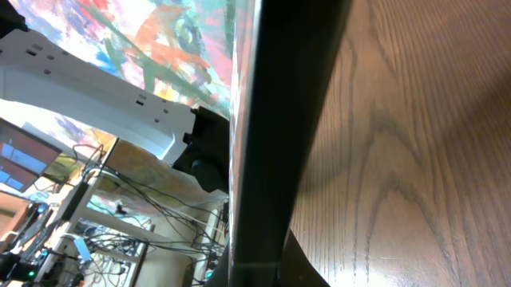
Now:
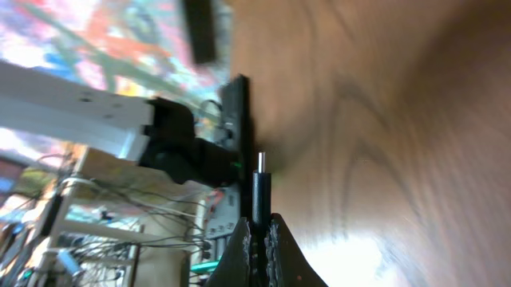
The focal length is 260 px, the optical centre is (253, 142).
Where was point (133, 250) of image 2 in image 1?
[141, 248]
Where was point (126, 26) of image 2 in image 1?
[172, 35]
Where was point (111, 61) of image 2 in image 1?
[154, 65]
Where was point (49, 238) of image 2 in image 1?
[69, 223]
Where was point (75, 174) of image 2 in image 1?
[102, 166]
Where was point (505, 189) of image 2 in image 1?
out of view
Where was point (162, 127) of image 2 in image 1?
[201, 137]
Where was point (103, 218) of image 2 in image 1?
[118, 211]
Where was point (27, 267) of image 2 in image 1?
[45, 247]
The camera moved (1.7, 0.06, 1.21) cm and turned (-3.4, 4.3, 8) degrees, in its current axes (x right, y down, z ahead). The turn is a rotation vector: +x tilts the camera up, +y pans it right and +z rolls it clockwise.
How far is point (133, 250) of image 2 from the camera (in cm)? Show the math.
Match in image 1: (141, 248)
Lens distortion: small
Corrected for the turn = (141, 248) rotated by (3.4, -4.3, -8) degrees = (135, 250)
Disparity in x = 135 - 133 = 2 px, too small to triangulate
Depth ≈ 209.8 cm
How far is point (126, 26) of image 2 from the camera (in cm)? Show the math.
Match in image 1: (172, 35)
Lens distortion: small
Corrected for the turn = (172, 35) rotated by (3.4, -4.3, -8) degrees = (131, 28)
Disparity in x = 131 - 126 = 5 px, too small to triangulate
Depth ≈ 81.5 cm
